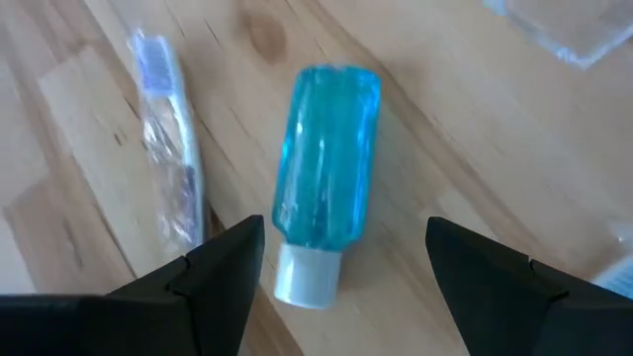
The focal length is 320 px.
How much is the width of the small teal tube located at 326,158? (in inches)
To grasp the small teal tube located at 326,158, the gripper must open about 1.4 in.
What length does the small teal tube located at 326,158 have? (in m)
Measured end to end, the small teal tube located at 326,158 is approximately 0.089 m.
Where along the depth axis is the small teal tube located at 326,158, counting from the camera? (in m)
The small teal tube located at 326,158 appears at a camera distance of 0.113 m.
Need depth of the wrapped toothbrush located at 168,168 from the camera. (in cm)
The distance between the lens and the wrapped toothbrush located at 168,168 is 14.7 cm.
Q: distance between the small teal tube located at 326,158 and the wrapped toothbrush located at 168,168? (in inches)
Between the small teal tube located at 326,158 and the wrapped toothbrush located at 168,168, the distance is 3.1 in.
